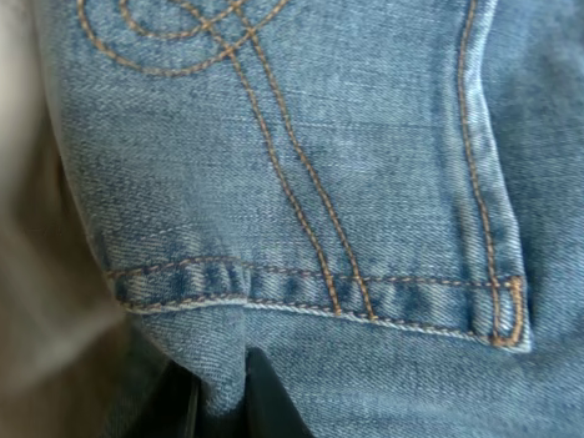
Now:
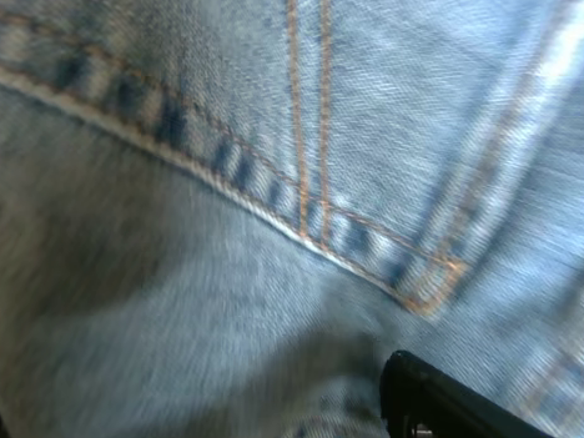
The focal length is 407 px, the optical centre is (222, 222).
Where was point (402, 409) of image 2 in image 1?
on the gripper
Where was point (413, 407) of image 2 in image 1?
on the gripper
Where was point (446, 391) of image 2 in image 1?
on the gripper
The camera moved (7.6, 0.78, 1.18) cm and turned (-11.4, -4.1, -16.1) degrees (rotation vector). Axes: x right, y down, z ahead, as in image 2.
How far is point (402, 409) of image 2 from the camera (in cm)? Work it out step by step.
Match in image 1: it moves with the camera, so can't triangulate
Estimated depth ≈ 8.6 cm
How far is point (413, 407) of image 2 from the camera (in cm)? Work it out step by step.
Match in image 1: it moves with the camera, so can't triangulate
Estimated depth ≈ 8.2 cm
